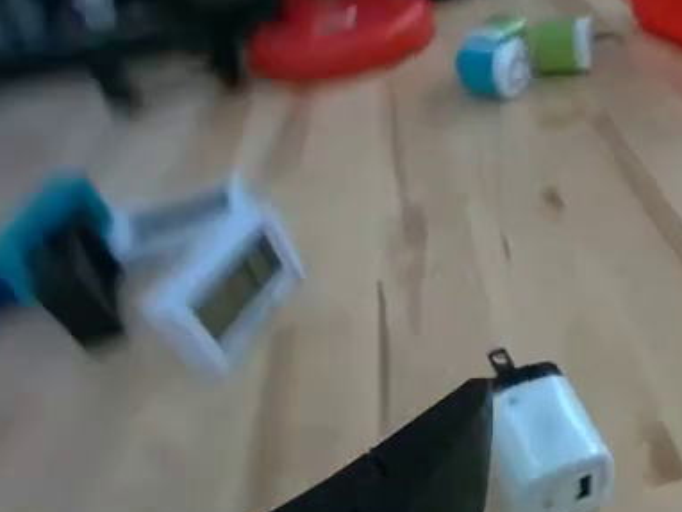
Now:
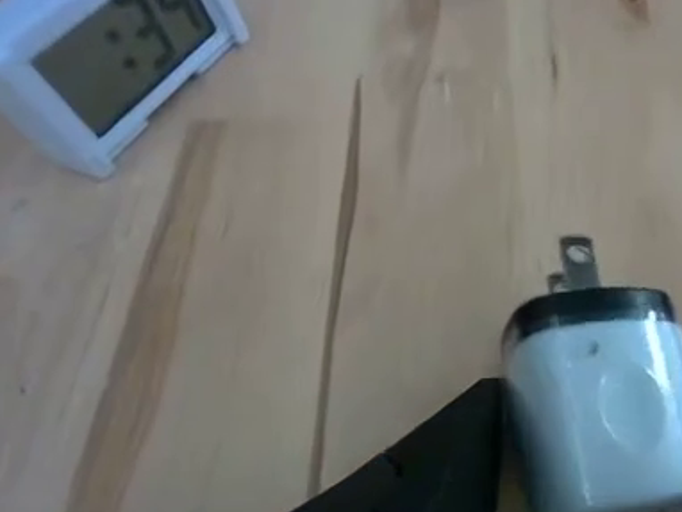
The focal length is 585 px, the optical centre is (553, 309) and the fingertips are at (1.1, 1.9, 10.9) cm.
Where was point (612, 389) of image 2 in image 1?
[527, 417]
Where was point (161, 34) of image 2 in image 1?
[255, 280]
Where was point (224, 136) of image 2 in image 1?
[296, 335]
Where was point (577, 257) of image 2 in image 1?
[500, 361]
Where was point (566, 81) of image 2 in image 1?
[516, 258]
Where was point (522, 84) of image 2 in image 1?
[486, 267]
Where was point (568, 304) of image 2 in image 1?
[500, 379]
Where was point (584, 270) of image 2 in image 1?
[506, 366]
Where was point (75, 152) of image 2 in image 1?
[212, 365]
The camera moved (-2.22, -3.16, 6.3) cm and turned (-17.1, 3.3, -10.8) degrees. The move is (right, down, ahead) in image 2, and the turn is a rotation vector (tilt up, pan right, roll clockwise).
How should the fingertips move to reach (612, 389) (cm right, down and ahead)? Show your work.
In image 1: (527, 417)
Lens distortion: small
With the camera's turn undone = (527, 417) rotated by (17.1, -3.3, 10.8) degrees = (490, 232)
Disparity in y = 232 - 389 = -157 px
Pixels from centre = 232 - 309 = -77 px
Depth = (focal length * move down - pixels from centre * move ahead) / disparity = (585 * (-3.16) - (-77) * 6.3) / (-157) = (-1848.6 - (-485.1)) / (-157) = -1363.5 / (-157) = 8.7 cm
Right of the camera = (x - centre x) * depth / focal length = (612 - 553) * 8.7 / 585 = 0.9 cm
Down from the camera = (y - centre y) * depth / focal length = (389 - 309) * 8.7 / 585 = 1.2 cm
From the fingertips = (right, down, depth) - fingertips = (0.9, 1.2, 8.7) - (1.1, 1.9, 10.9) = (-0.2, -0.7, -2.2) cm
Would the fingertips close on that exact spot? maybe
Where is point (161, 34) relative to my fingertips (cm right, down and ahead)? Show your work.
In image 1: (255, 280)
Lens distortion: small
With the camera's turn undone = (255, 280) rotated by (17.1, -3.3, 10.8) degrees = (215, 26)
Disparity in x = 215 - 161 = 54 px
Pixels from centre = 215 - 553 = -338 px
Depth = (focal length * move right - pixels from centre * move ahead) / disparity = (585 * (-2.22) - (-338) * 6.3) / 54 = (-1298.7 - (-2129.4)) / 54 = 830.7 / 54 = 15.4 cm
Right of the camera: about -10.5 cm
Down from the camera: about -7.3 cm
From the fingertips = (right, down, depth) - fingertips = (-10.5, -7.3, 15.4) - (1.1, 1.9, 10.9) = (-11.6, -9.2, 4.5) cm
Would the fingertips close on that exact spot? no
